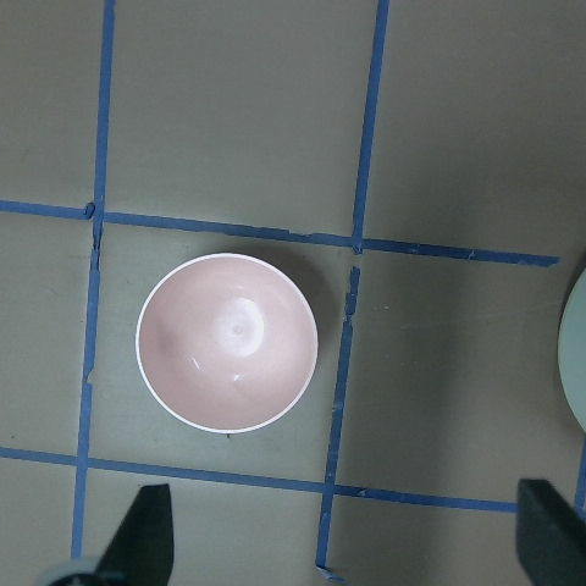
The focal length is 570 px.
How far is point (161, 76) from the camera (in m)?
0.50
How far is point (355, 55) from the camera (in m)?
0.50
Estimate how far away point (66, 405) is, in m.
0.54
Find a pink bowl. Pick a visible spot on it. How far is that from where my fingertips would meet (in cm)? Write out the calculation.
Where the fingertips would meet: at (340, 498), depth ≈ 16.0 cm
Pink bowl: at (226, 332), depth ≈ 51.9 cm
Forward = object depth − fingertip depth = 51.9 − 16.0 = 35.9 cm
Right of the fingertips ≈ -7.6 cm
Down from the fingertips ≈ -2.3 cm
Total distance = √(forward² + right² + down²) = √(35.9² + (-7.6)² + (-2.3)²) = 36.8 cm
